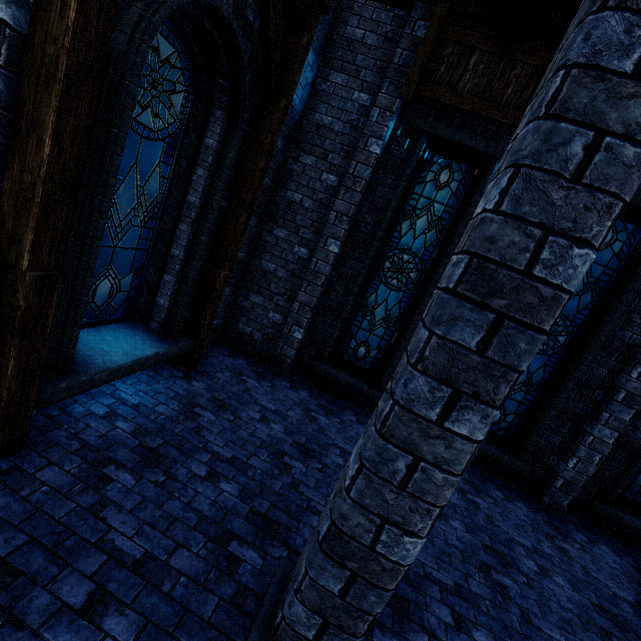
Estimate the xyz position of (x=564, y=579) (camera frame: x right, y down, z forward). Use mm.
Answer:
(3421, 3632, 4496)

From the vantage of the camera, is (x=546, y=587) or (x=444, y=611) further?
(x=546, y=587)

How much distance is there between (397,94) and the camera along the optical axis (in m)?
5.71

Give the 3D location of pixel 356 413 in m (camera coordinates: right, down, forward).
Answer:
(0.74, 1.93, 6.67)

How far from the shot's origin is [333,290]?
6.76 metres

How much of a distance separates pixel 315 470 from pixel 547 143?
14.5 feet

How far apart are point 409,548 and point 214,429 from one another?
3.41m

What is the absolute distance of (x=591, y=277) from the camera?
585 cm

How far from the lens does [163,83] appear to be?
3.74 metres

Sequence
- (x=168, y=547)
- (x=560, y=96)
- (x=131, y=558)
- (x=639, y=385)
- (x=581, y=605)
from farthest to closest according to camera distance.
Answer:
1. (x=639, y=385)
2. (x=581, y=605)
3. (x=168, y=547)
4. (x=131, y=558)
5. (x=560, y=96)

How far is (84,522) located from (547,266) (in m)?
3.85

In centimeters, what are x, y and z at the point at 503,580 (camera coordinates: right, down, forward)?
(230, 327, 403)

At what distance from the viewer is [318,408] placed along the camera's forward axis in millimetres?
6246

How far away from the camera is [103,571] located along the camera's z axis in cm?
249

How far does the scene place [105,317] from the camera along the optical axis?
176 inches

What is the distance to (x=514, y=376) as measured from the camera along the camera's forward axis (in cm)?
150

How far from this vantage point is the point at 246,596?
272 centimetres

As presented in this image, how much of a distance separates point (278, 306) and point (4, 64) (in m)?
5.11

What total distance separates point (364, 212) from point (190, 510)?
18.3 ft

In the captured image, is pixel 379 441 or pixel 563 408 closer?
pixel 379 441

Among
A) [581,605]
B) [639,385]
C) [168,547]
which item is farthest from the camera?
[639,385]

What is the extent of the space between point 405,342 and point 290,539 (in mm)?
4116

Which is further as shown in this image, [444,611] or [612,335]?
[612,335]
